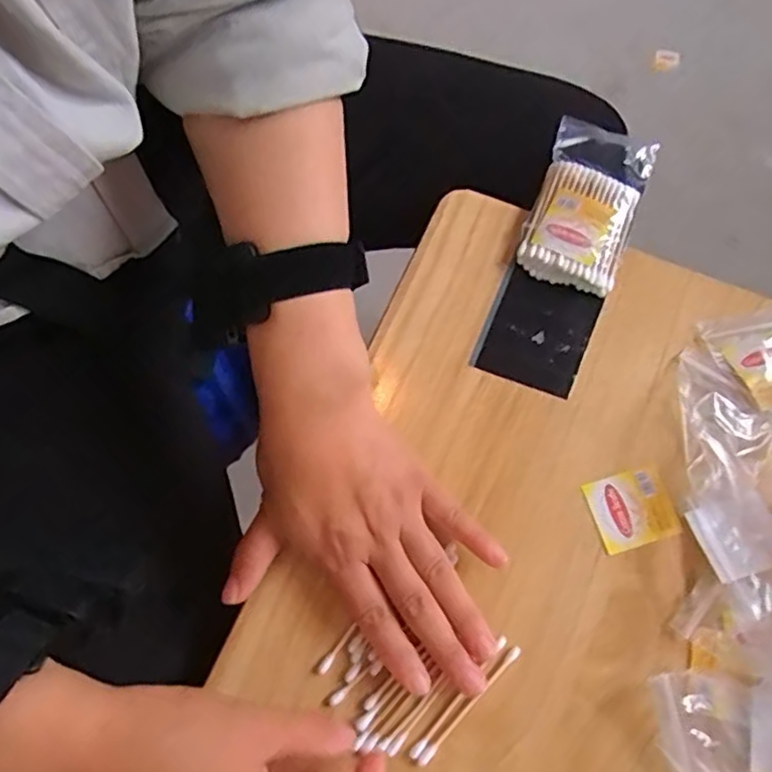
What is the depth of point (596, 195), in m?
0.396
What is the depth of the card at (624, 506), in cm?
34.9
